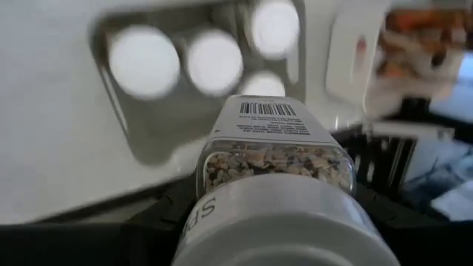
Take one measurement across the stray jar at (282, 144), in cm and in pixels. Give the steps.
Physical size ~ 4.5 cm
Opposite edges: (204, 146), (337, 143)
Size in the image = sqrt((337 - 204)**2 + (146 - 143)**2) = 133 px
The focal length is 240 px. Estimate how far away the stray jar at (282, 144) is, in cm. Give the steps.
Distance = focal length * physical size / size in the image = 240 * 4.5 / 133 = 8.1 cm
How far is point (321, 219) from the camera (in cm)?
5.0
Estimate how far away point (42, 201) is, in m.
0.281
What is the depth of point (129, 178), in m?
0.313
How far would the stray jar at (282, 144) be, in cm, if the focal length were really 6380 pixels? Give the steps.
Distance = focal length * physical size / size in the image = 6380 * 4.5 / 133 = 215.9 cm
